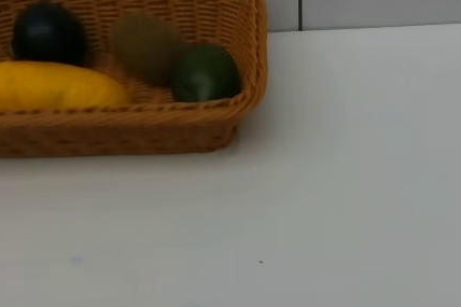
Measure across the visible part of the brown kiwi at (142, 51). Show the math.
True span ≈ 5.3 cm
Edges: (132, 75), (157, 17)
Apparent span = √((157 − 132)² + (75 − 17)²) = 63 px
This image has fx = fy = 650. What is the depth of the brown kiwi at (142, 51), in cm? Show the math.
Distance from the camera = focal length × true span ÷ apparent span = 650 × 5.3 ÷ 63 = 54.7 cm
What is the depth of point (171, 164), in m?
0.509
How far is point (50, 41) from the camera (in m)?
0.548
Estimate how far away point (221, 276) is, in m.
0.431
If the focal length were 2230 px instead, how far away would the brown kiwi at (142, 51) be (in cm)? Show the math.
Distance from the camera = focal length × true span ÷ apparent span = 2230 × 5.3 ÷ 63 = 187.6 cm
